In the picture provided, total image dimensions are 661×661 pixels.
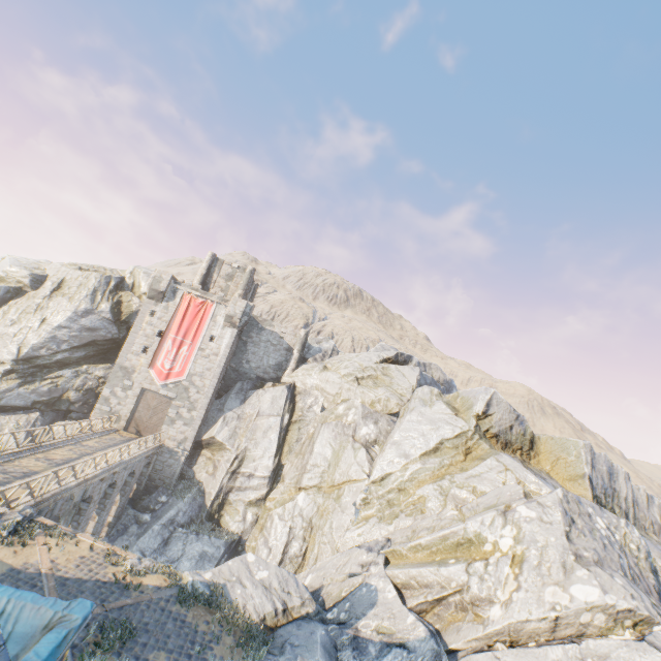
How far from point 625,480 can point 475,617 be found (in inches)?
747

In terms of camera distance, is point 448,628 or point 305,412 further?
point 305,412

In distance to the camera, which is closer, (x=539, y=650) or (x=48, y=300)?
(x=539, y=650)

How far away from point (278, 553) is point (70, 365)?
986 inches

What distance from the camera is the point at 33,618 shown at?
5484 millimetres

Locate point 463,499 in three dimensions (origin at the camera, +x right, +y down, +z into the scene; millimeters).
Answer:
(7416, 9436, 18469)

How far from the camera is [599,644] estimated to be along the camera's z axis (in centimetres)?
915

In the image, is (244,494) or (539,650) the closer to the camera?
(539,650)

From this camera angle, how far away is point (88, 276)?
33.0 metres

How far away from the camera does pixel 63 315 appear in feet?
98.6

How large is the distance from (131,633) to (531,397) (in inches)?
3011

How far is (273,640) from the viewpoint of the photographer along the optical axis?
10.9 metres

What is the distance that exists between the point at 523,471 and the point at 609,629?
827 cm

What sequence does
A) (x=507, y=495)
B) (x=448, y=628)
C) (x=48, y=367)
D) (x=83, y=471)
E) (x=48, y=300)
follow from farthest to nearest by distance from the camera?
1. (x=48, y=300)
2. (x=48, y=367)
3. (x=83, y=471)
4. (x=507, y=495)
5. (x=448, y=628)

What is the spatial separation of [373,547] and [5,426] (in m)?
31.1

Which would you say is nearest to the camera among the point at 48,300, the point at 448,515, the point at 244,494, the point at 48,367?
the point at 448,515

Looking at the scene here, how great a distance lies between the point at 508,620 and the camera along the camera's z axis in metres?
10.4

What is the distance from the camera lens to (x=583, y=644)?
9.29 metres

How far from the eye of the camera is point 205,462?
97.5 feet

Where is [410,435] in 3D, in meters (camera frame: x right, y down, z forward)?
(5.49, 7.19, 22.66)

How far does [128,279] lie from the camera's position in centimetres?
3538

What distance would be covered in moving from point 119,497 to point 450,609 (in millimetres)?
24456

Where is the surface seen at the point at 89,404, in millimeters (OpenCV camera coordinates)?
(-22210, 6801, 30438)
